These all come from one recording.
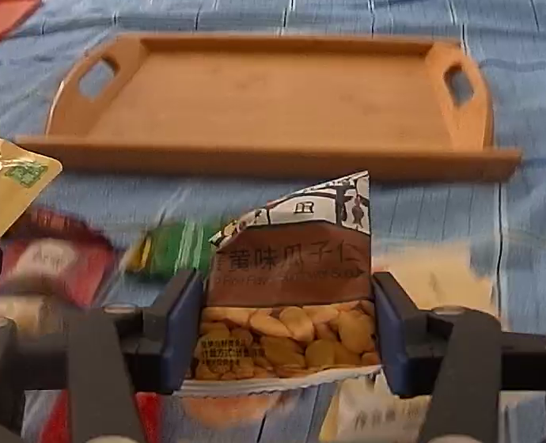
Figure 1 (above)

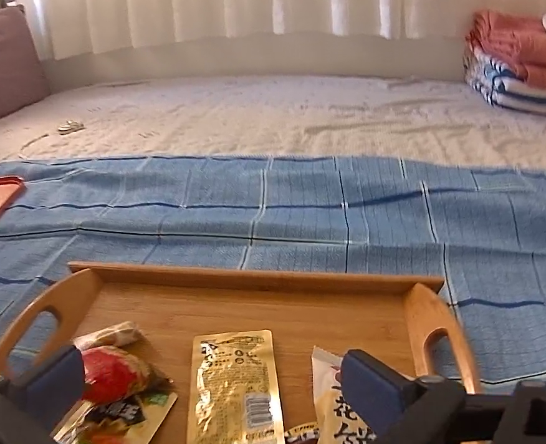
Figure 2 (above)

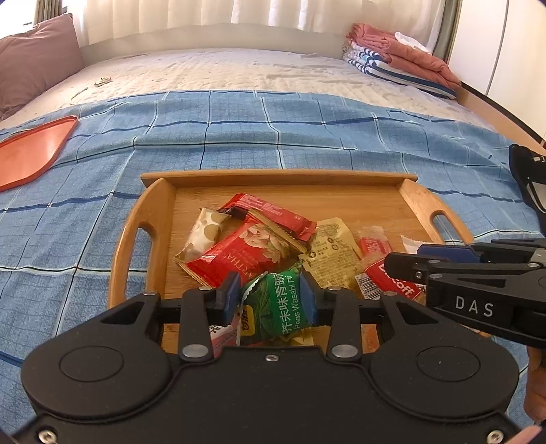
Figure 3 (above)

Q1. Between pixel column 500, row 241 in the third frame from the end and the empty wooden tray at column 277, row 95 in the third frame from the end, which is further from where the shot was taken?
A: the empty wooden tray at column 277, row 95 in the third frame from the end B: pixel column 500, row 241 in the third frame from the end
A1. A

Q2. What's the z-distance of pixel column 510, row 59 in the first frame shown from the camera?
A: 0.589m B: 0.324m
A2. A

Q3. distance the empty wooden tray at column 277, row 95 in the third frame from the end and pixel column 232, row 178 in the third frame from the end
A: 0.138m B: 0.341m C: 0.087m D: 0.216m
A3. A

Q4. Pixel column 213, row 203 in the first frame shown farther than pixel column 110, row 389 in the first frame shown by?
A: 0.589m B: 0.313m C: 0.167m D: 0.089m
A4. B

